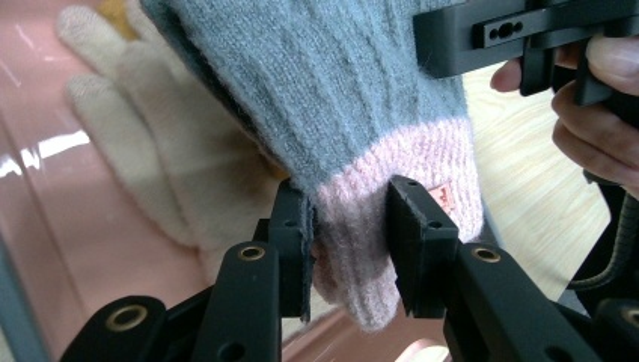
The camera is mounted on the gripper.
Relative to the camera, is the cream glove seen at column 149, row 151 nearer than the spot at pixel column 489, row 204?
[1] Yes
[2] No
1
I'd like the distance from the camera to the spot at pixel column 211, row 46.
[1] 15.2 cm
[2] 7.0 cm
2
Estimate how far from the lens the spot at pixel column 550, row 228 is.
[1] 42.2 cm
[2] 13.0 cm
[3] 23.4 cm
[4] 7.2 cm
1
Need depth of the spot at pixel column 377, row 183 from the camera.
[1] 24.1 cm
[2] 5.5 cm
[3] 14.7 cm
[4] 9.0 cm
4
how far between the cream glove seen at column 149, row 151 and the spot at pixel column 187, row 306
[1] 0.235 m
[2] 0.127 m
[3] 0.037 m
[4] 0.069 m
2
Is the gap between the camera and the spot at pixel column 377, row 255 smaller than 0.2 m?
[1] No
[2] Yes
2
